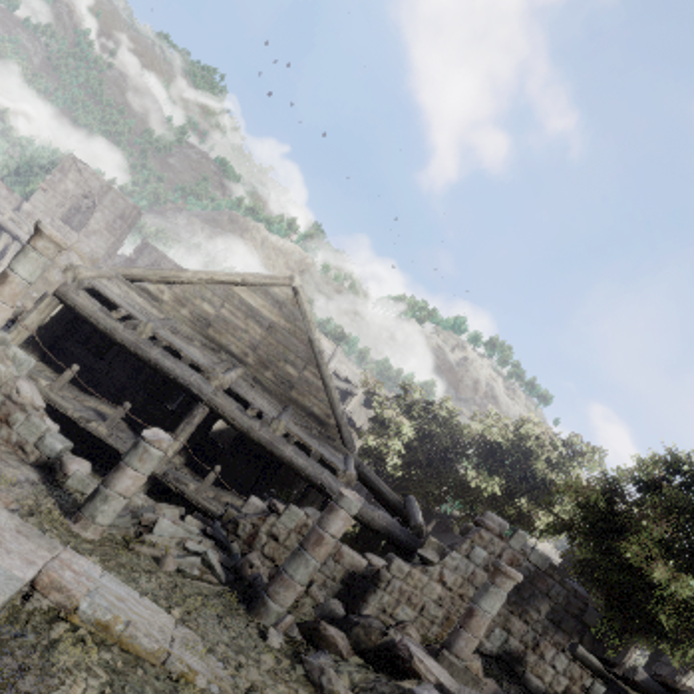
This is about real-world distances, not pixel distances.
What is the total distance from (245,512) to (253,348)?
236 inches

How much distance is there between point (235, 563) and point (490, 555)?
605cm

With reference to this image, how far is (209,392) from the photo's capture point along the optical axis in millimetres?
15871

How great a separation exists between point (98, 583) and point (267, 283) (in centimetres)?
1177

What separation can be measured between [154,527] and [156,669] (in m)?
4.62

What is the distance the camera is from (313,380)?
61.6 feet

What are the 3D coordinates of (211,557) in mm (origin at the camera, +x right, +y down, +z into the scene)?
(-2580, 4075, 11783)

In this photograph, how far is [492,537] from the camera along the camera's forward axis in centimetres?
1459

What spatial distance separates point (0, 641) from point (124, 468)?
4523 millimetres

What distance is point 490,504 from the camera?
28.4m

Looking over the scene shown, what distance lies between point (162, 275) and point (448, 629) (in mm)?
12308

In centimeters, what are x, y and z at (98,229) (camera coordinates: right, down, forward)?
(-1765, -799, 4653)

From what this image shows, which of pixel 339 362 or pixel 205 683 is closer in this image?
pixel 205 683

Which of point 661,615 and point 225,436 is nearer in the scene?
point 661,615

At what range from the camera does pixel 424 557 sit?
14368 millimetres

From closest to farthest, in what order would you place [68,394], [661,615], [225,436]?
[661,615] < [68,394] < [225,436]

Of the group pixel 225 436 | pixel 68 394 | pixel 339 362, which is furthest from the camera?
pixel 339 362

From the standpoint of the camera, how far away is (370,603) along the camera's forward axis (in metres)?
13.9

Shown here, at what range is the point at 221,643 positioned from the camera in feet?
30.1

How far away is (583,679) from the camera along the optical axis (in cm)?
1457

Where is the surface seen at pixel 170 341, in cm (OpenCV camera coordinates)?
(-447, -5, 1622)

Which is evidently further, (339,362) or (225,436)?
(339,362)

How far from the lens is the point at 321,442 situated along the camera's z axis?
17884 mm
